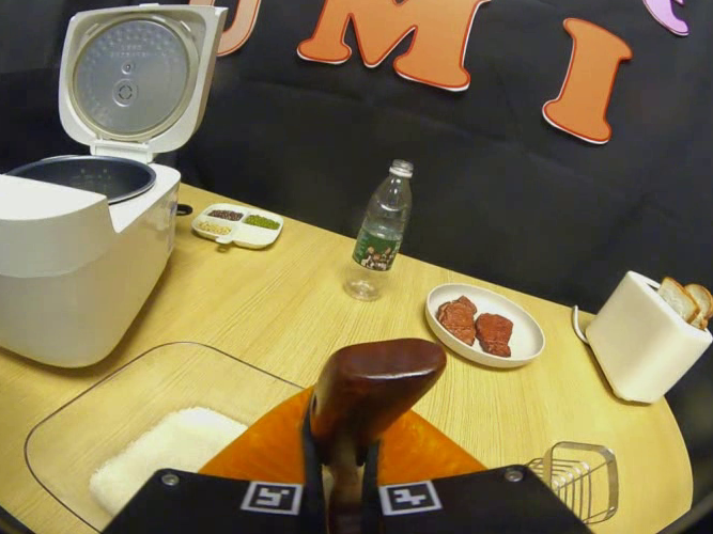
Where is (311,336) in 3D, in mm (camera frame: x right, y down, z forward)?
(-52, 94, 395)

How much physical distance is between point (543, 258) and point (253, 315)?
22.93 inches

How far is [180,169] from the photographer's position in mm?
767

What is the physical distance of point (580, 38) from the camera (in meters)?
0.412

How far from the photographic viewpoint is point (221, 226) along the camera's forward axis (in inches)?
23.20

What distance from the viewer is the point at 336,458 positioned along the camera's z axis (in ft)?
0.326

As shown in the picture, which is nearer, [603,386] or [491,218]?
[603,386]

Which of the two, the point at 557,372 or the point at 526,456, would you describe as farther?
the point at 557,372

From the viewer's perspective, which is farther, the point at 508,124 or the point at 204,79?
the point at 508,124

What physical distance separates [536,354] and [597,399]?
0.437ft

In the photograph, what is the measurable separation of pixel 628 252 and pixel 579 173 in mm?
241

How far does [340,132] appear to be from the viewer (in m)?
0.639

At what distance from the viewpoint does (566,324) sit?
0.550m

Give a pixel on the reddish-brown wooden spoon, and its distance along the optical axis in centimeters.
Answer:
[369,383], 8.1 centimeters

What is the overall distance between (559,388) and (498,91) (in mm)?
572

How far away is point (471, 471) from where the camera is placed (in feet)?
0.272

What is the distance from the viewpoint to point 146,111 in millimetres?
333

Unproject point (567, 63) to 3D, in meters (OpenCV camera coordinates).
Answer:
(0.415, -0.427, 0.451)
